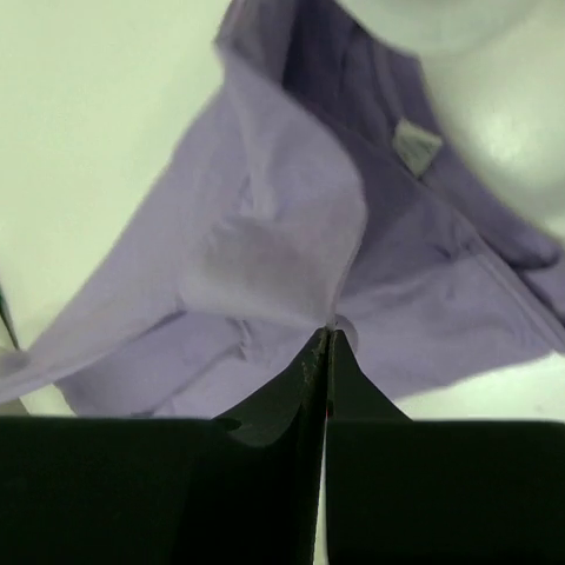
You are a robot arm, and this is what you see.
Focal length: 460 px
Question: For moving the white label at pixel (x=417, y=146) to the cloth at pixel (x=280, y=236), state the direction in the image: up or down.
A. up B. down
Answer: B.

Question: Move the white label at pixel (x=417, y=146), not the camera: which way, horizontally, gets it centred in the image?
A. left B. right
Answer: A.

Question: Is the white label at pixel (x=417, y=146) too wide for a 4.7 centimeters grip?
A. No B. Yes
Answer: A.

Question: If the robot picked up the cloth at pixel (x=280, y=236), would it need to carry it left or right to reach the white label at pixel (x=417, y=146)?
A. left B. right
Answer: B.

